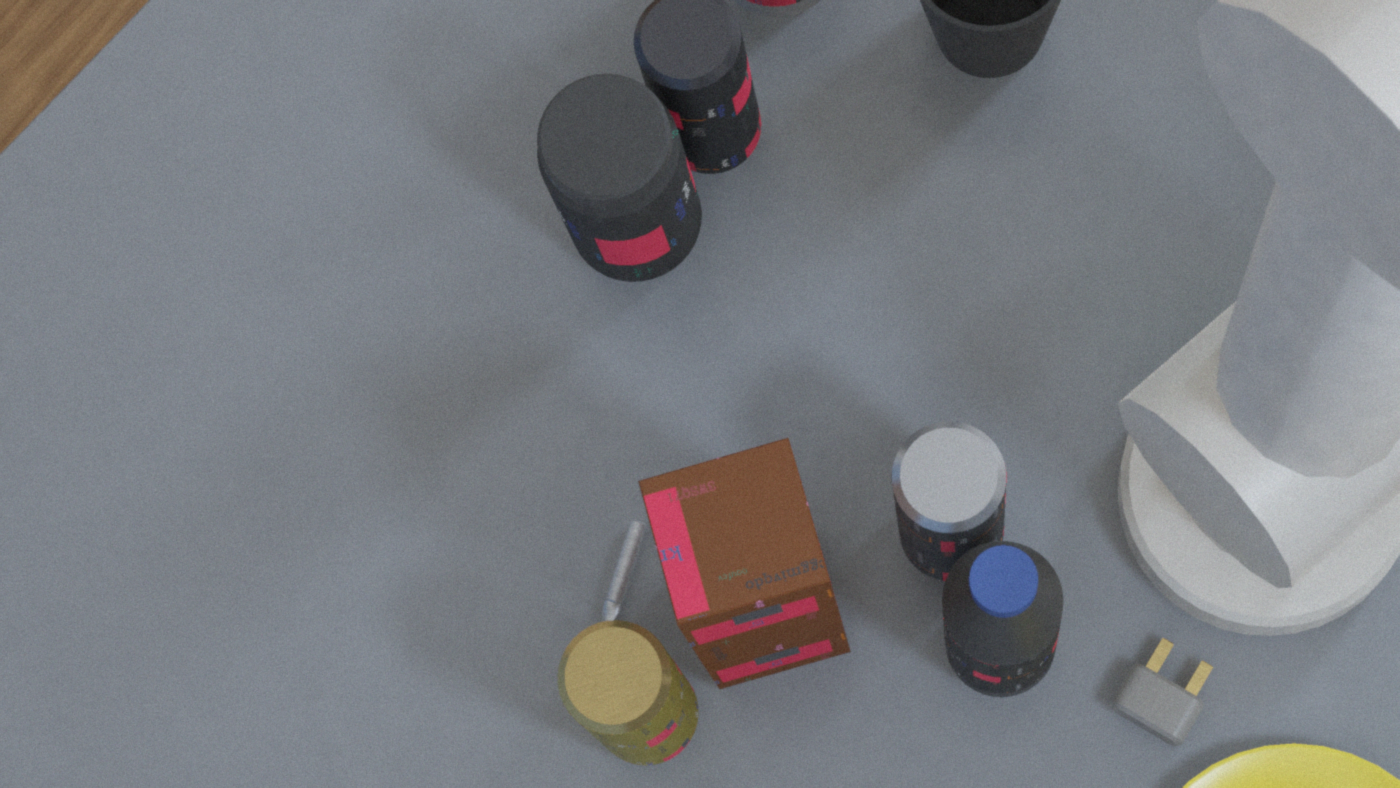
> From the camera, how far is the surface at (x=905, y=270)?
~141 centimeters
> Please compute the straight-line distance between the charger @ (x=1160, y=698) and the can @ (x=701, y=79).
~38 centimeters
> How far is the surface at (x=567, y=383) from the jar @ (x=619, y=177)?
~16 centimeters
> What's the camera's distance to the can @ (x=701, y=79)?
~131 centimeters
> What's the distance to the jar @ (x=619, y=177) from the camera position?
~130 centimeters
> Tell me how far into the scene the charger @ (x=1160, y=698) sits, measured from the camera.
~132 centimeters
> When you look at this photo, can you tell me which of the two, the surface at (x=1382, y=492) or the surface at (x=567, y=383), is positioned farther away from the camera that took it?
the surface at (x=567, y=383)
